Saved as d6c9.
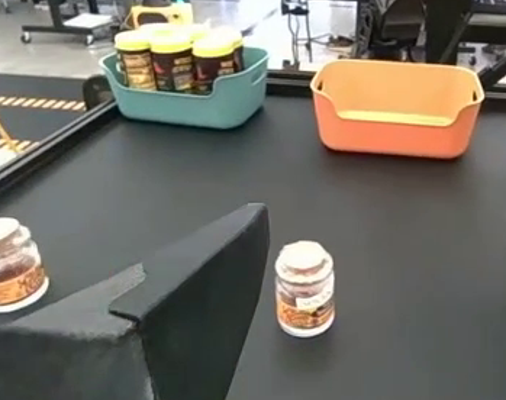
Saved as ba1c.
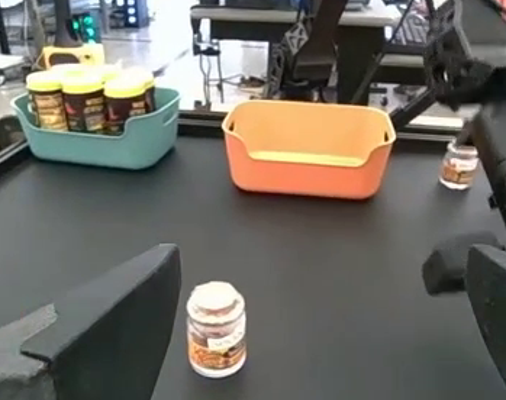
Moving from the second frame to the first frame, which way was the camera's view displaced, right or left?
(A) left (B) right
A

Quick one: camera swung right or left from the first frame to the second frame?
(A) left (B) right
B

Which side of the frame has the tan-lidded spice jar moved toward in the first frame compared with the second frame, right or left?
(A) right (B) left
A

